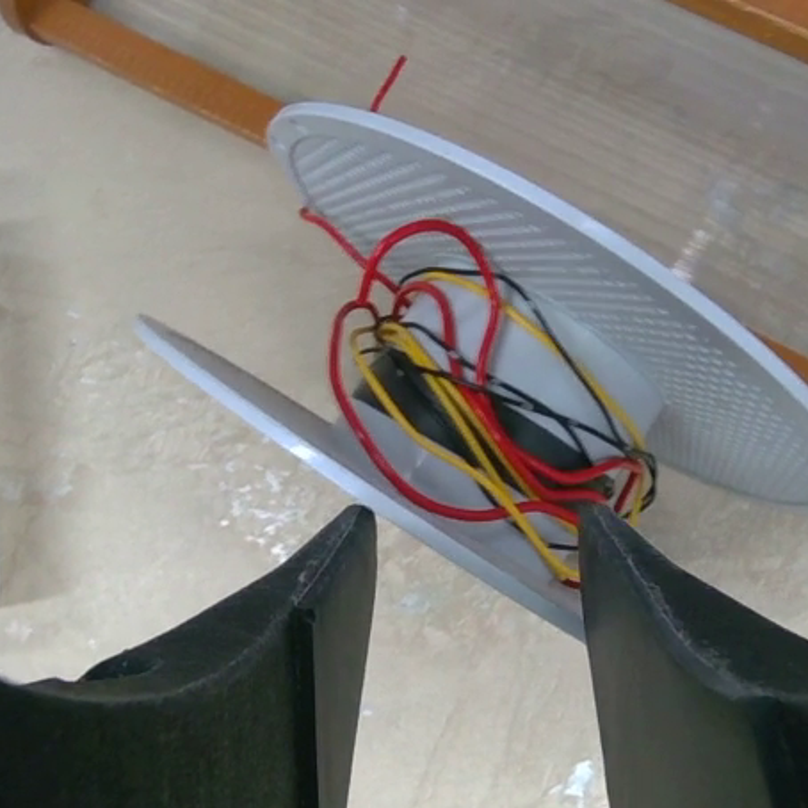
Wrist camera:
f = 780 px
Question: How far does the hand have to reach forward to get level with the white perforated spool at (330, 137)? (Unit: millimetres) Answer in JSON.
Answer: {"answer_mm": 76}

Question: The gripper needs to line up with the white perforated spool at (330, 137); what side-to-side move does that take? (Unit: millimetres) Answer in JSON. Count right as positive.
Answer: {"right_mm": -32}

